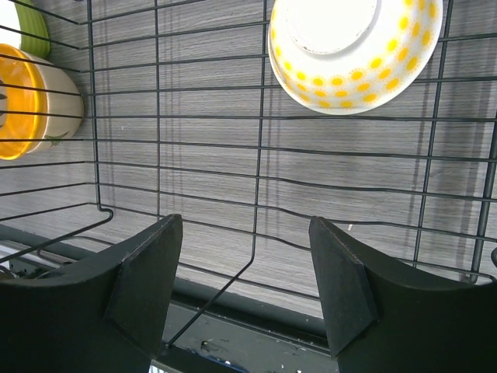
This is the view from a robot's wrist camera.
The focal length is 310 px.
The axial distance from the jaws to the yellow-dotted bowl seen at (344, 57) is 0.10 m.
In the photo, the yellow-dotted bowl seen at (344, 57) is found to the right of the gripper.
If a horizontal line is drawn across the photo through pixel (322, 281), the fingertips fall above it.
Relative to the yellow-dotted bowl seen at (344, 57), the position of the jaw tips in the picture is lower.
